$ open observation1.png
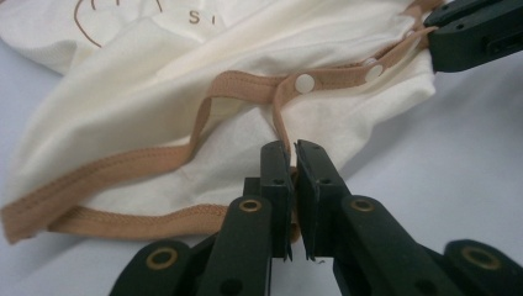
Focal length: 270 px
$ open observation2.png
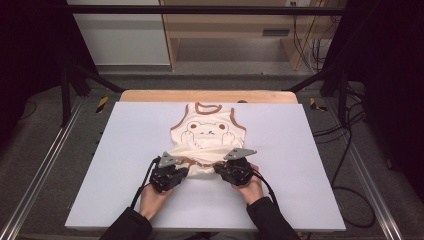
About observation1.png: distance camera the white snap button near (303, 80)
10.5 cm from the camera.

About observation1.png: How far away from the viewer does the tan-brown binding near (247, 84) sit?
I'd say 10.2 cm.

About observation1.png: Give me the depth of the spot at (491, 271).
I'd say 5.2 cm.

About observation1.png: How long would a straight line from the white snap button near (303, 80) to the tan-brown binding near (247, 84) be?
About 2.2 cm.

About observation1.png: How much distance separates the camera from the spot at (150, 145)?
About 11.1 cm.

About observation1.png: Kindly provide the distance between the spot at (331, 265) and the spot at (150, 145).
That's roughly 8.9 cm.

